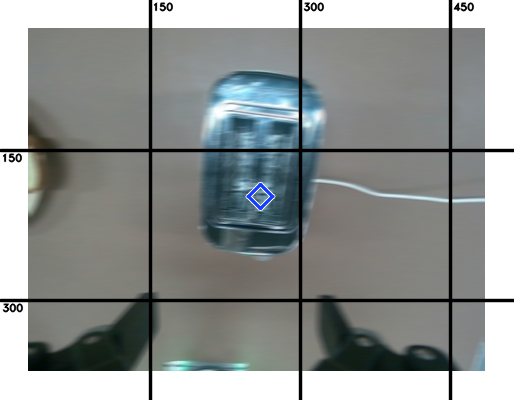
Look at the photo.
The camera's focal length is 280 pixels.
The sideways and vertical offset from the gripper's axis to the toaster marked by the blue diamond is 1.6 cm to the right and 4.0 cm up.
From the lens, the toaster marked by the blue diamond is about 38.5 cm away.
